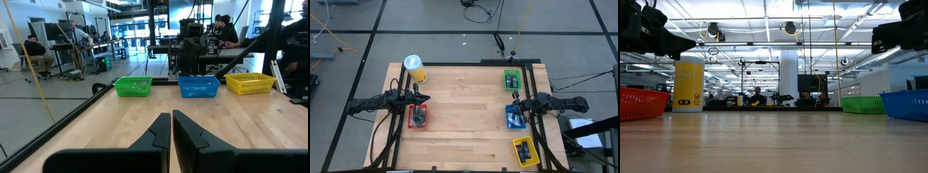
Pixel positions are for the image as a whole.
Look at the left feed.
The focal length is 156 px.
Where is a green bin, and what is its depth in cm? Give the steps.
Position in the image: (134, 87)
Edge pixels: (114, 86), (150, 86)
Size in pixels = 150 - 114 = 36 px
Physical size ~ 15.2 cm
Distance = focal length * physical size / size in pixels = 156 * 15.2 / 36 = 65.9 cm
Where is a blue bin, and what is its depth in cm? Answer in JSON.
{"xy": [198, 87], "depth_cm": 57.5}
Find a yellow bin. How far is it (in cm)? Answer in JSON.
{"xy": [250, 85], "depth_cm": 57.3}
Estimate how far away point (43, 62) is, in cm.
376.7
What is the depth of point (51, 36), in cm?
351.0
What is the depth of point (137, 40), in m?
4.191
